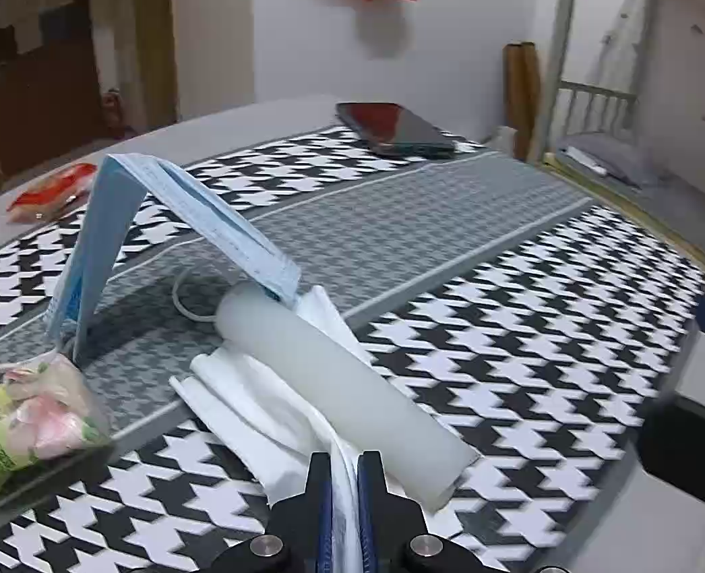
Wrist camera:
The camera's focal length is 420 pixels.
est. distance the phone at (395,128) to the houndstooth cloth at (509,374) (inches): 11.6
measured depth of the green packet at (4,428) (inches): 3.7
the houndstooth cloth at (509,374) camera depth (inches): 6.3
the point at (223,150) camera range (inches): 14.0
Euclidean distance the point at (596,370) to the folded blue mask at (210,218) (inches): 7.1
